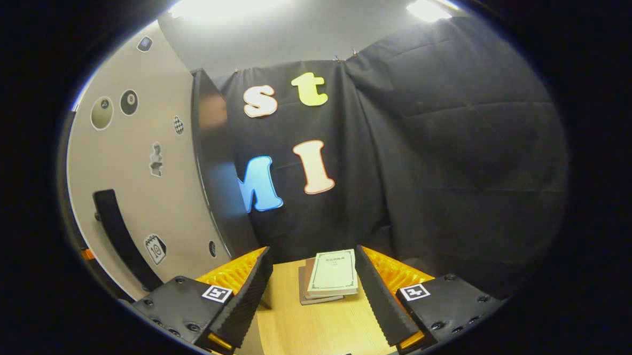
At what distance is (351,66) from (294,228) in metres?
1.13

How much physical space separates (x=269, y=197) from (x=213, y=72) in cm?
99.8

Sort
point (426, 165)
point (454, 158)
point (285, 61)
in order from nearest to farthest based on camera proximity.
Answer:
point (454, 158), point (426, 165), point (285, 61)

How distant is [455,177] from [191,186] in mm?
802

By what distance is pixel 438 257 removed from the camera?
1.727 ft

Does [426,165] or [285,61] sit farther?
[285,61]

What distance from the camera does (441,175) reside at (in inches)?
21.11

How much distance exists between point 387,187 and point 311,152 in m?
0.41

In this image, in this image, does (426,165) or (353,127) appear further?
(353,127)

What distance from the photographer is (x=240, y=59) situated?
32.08 inches

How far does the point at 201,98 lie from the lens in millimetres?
315

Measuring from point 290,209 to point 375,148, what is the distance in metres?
0.53

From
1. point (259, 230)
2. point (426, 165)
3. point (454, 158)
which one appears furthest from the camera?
point (259, 230)

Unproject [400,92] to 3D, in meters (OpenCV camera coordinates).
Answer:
(0.392, -0.446, 0.629)

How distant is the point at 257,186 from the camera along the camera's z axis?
0.75m

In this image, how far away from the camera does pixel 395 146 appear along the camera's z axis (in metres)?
0.71

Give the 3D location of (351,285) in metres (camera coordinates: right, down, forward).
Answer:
(0.116, 0.389, 0.433)

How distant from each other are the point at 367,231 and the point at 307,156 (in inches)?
20.70

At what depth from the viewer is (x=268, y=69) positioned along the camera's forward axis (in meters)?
0.85

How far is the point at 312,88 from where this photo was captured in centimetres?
88.2

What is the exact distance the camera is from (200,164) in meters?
0.32

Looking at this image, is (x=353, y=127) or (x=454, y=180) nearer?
(x=454, y=180)

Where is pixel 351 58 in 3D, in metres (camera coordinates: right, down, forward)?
(0.235, -0.883, 0.846)
